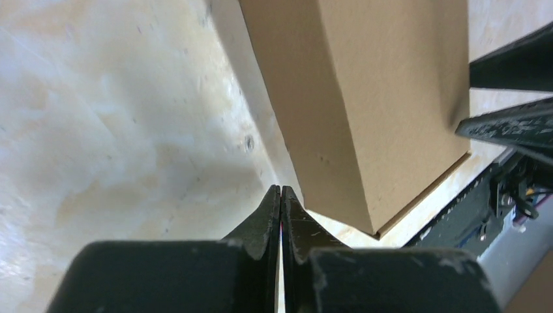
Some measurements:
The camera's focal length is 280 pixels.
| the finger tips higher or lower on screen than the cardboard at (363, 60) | lower |
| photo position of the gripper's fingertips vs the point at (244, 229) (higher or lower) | higher |
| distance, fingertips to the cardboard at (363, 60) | 7.6cm |
